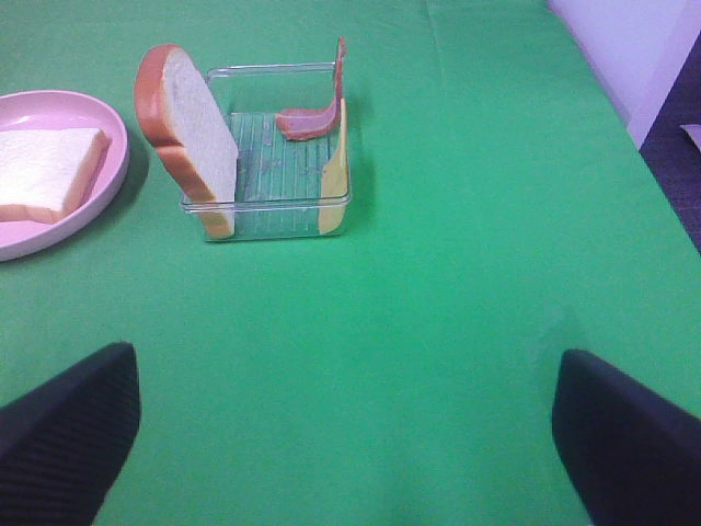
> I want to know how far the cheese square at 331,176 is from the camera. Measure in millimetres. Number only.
476
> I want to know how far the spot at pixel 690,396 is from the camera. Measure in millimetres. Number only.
363
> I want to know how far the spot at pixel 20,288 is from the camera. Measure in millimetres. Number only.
430
